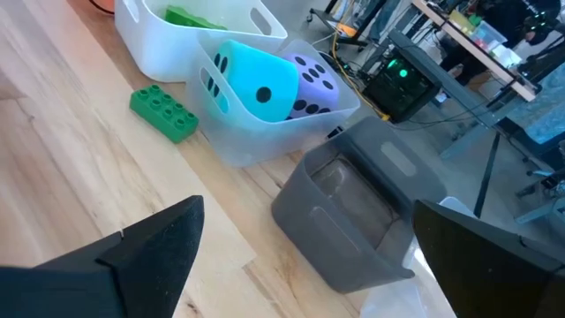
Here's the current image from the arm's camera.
Operator: If an outpainting tool extended the scene outward past the green brick located at (155, 106), away from the teal die located at (259, 74), which border would grow, right or left?
Robot: Left
Operator: Sweeping your eyes right to left across the picture, which one do you see second, the green brick located at (155, 106) or the teal die located at (259, 74)?
Robot: The green brick
